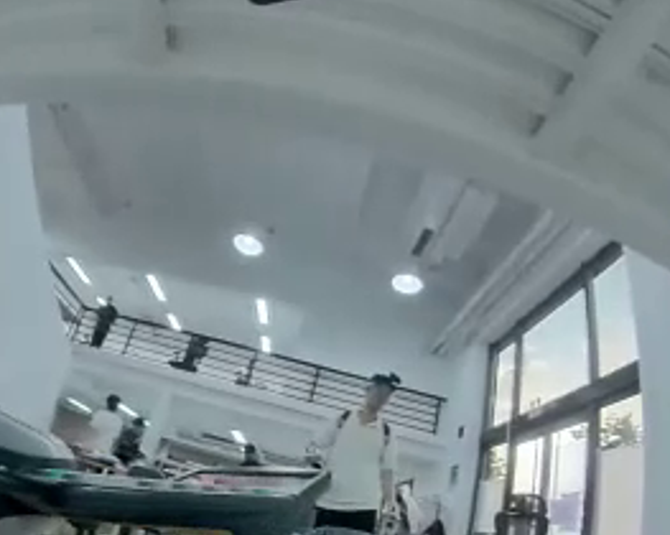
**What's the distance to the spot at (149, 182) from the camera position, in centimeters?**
about 610.6 centimeters

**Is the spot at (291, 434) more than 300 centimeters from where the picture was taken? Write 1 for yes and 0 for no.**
1

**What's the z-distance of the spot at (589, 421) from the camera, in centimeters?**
about 334.1 centimeters

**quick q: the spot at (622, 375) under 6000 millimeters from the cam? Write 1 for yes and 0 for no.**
1

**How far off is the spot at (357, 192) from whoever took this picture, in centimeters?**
about 570.0 centimeters

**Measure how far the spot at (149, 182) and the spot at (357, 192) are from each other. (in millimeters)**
about 3307 millimeters

